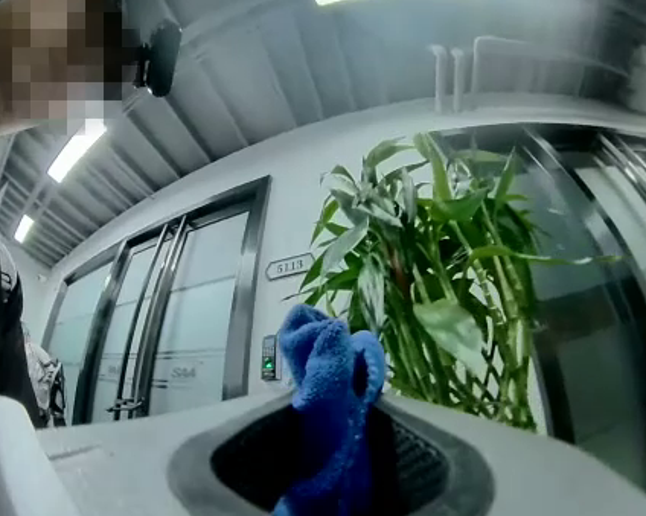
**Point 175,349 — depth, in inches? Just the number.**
46.3

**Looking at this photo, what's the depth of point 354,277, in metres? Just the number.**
0.470

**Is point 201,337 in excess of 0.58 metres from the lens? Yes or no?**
yes

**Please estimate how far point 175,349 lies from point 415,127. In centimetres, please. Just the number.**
210.9

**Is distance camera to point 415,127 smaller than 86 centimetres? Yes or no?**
no

